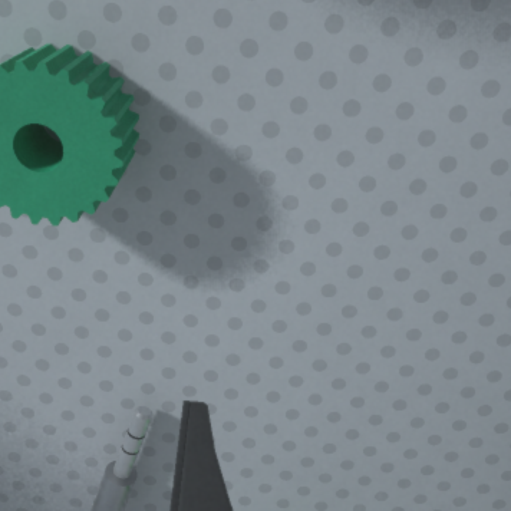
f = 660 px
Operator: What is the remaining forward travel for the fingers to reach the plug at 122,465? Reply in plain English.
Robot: It's 7.3 centimeters.
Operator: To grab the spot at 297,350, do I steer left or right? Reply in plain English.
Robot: For the spot at 297,350, it's right.
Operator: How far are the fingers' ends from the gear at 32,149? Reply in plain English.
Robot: roughly 7.5 centimeters
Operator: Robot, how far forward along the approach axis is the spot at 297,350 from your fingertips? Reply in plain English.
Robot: That'd be 8.0 centimeters.
